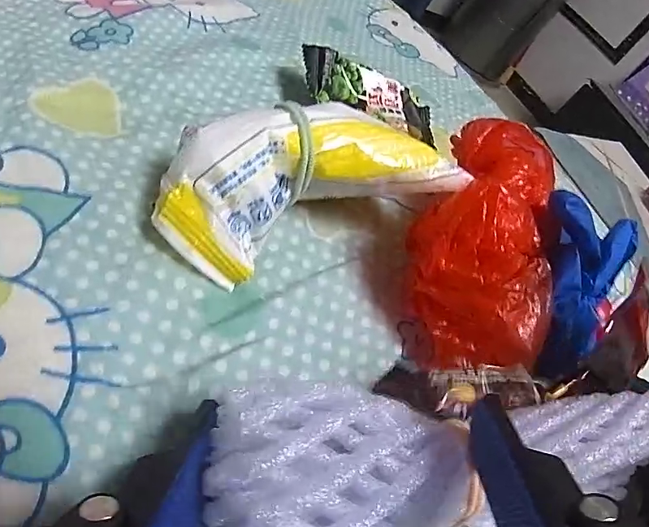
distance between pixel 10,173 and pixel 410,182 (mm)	133
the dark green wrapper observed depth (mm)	244
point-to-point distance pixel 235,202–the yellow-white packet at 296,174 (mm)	23
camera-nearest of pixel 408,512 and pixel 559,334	pixel 408,512
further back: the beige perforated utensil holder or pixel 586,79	not in view
